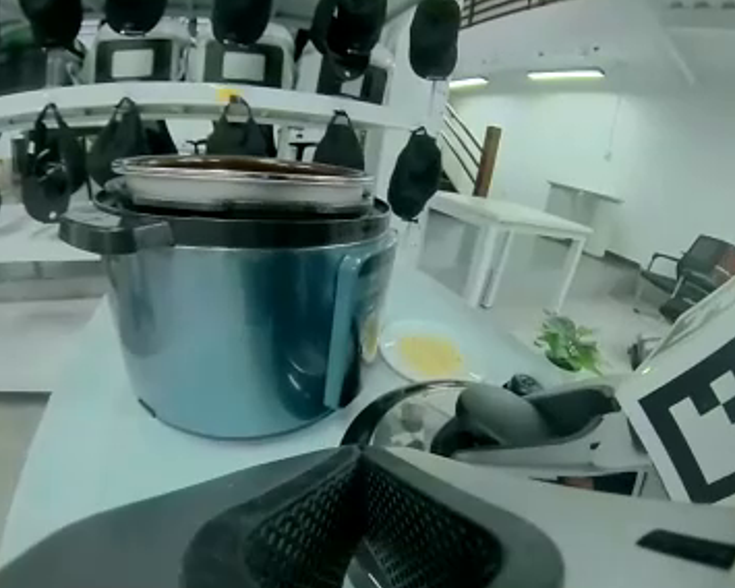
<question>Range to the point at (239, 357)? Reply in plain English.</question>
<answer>19.1 cm or so.</answer>
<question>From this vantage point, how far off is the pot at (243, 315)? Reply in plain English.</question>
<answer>Close to 17.8 cm.</answer>
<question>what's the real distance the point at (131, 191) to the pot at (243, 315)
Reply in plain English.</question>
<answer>approx 10.2 cm</answer>
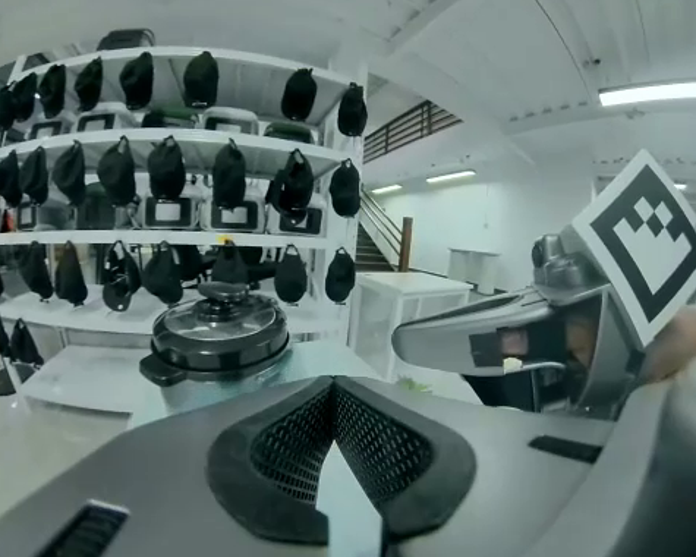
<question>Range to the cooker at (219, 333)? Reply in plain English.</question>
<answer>31.0 cm or so.</answer>
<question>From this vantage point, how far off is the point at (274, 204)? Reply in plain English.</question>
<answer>Close to 83.4 cm.</answer>
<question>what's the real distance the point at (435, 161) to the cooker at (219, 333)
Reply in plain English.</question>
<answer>approx 504.7 cm</answer>
